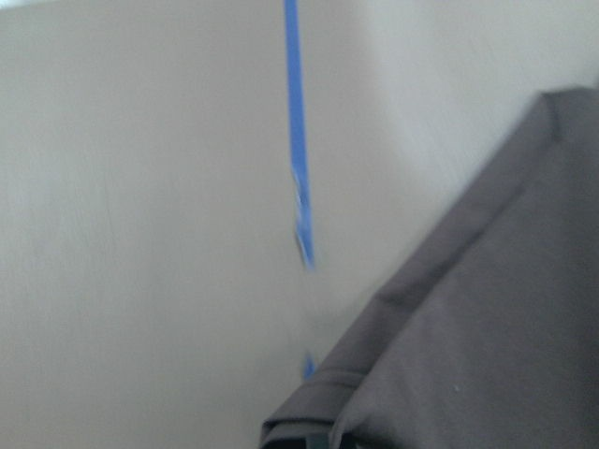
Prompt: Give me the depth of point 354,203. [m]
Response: About 0.252 m

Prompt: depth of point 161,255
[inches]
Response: About 9.9 in

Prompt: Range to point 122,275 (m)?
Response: About 0.250 m

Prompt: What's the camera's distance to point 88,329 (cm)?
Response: About 23.7 cm

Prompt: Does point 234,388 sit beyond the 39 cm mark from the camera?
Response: No

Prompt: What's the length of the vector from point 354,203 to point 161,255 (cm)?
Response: About 11.6 cm

